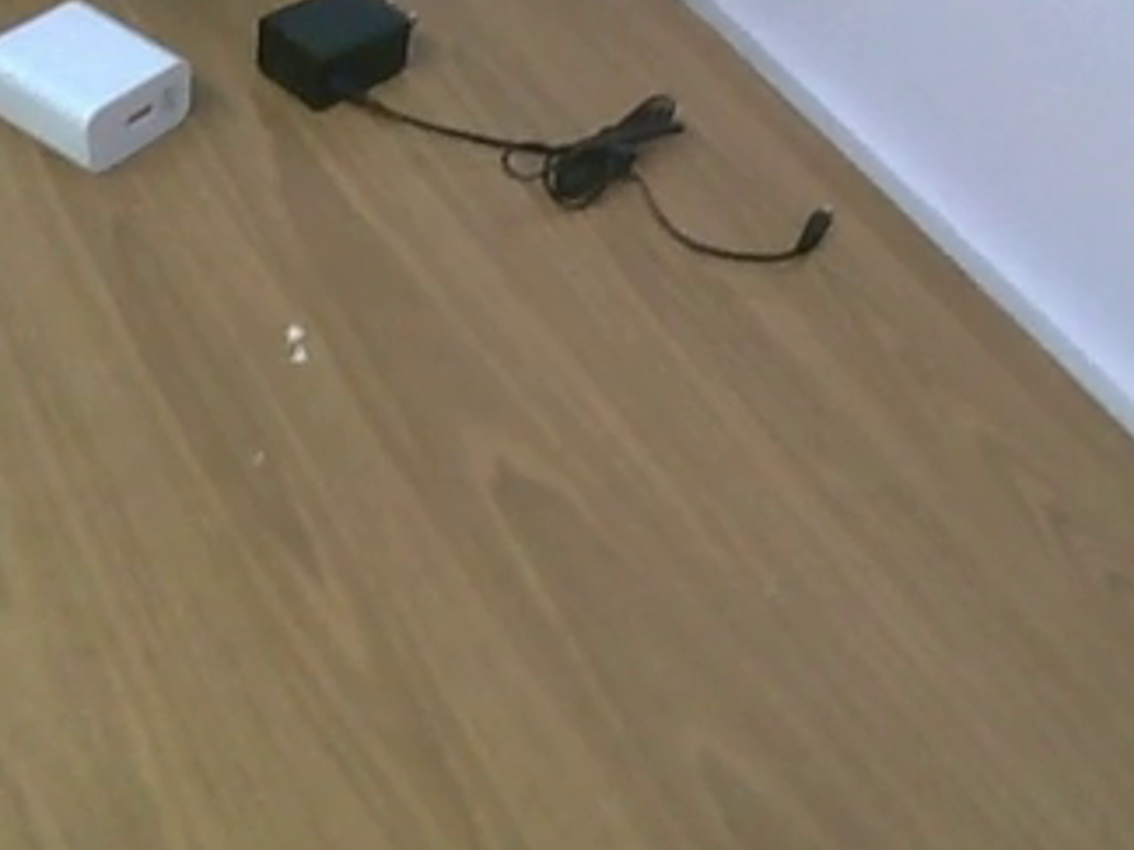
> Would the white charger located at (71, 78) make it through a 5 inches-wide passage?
yes
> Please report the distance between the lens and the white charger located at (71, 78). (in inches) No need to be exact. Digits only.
18
